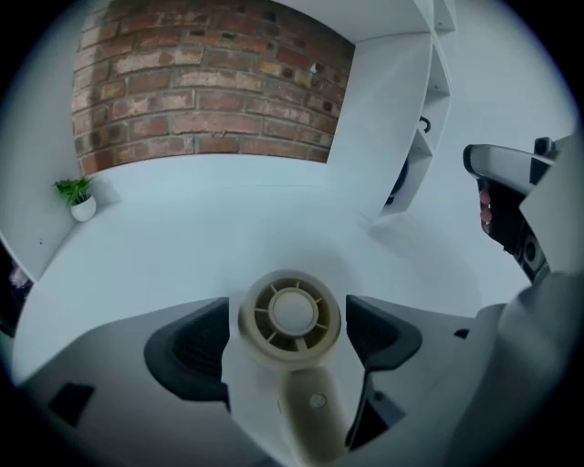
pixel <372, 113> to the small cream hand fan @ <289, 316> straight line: 45 cm
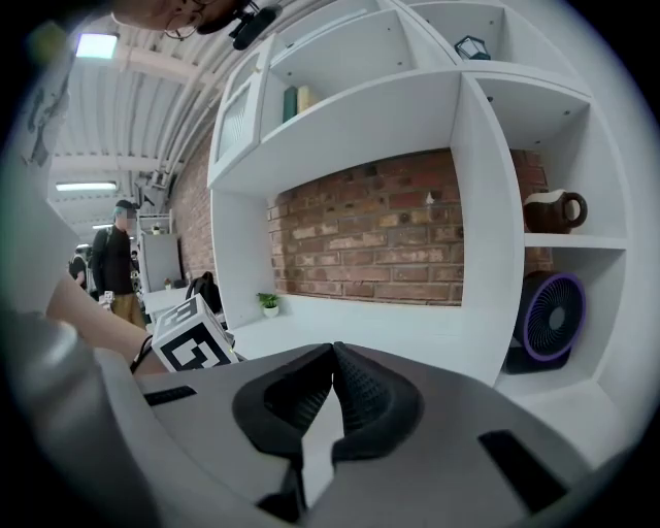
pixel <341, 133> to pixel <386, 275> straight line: 44 cm
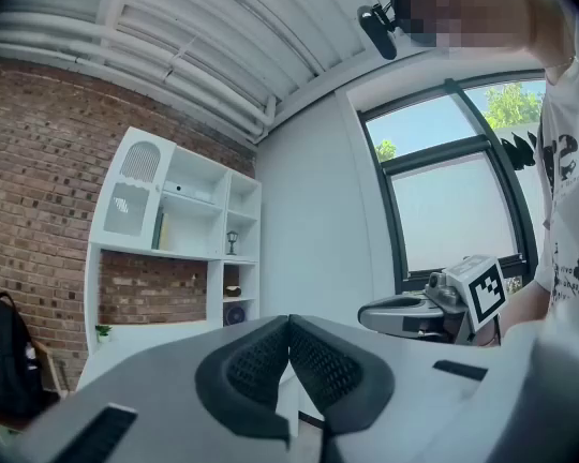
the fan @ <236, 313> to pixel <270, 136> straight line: 178 cm
